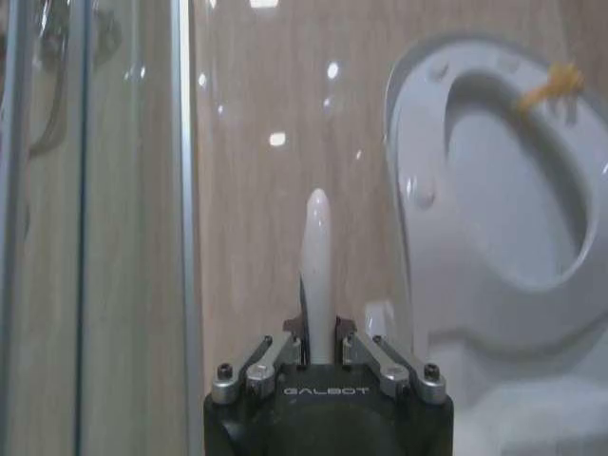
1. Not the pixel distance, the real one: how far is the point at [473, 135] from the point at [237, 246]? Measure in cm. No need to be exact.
55 centimetres
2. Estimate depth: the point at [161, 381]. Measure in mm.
679 millimetres
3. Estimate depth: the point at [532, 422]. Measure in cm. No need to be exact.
42 centimetres
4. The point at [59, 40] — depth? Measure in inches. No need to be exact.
32 inches
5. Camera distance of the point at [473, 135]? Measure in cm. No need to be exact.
54 centimetres
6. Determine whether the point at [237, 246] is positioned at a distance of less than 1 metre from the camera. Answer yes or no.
yes
